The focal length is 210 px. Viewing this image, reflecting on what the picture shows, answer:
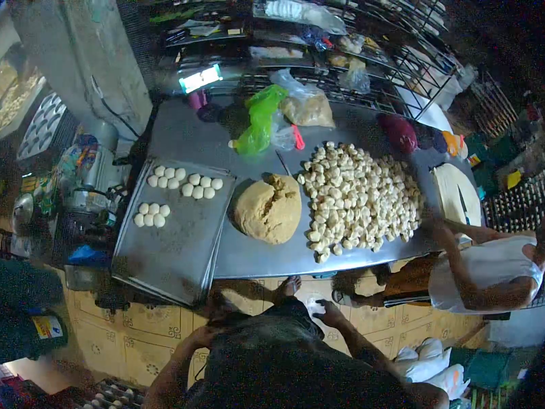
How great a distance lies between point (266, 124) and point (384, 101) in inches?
35.59

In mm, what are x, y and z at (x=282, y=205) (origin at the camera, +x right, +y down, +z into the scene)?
(32, 3, 673)

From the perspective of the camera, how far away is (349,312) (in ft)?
4.259

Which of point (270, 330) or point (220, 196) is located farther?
point (220, 196)

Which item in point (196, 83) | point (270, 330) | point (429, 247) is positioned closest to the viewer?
point (270, 330)

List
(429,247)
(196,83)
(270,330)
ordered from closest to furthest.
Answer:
1. (270,330)
2. (196,83)
3. (429,247)

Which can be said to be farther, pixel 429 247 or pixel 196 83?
pixel 429 247

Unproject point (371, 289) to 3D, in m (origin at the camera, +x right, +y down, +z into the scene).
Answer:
(0.761, 0.626, 1.360)

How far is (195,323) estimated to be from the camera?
3.929ft

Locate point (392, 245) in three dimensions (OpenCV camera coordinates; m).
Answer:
(0.484, 0.161, 0.732)

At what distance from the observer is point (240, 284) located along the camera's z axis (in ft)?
4.373

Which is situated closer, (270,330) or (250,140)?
(270,330)

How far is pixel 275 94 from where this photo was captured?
804 mm

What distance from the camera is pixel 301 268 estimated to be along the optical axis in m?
0.686

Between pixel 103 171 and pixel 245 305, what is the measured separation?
1197 mm

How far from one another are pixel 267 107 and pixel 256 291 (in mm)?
1138

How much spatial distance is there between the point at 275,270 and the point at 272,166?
0.383 metres

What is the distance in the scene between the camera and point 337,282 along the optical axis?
1443 millimetres

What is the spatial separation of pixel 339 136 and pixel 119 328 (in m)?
1.934

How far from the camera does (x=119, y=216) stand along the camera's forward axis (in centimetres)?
67.1

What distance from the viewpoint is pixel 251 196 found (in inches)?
26.79

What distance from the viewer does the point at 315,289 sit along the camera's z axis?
1.381 m

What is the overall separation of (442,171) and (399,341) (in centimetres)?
137.3
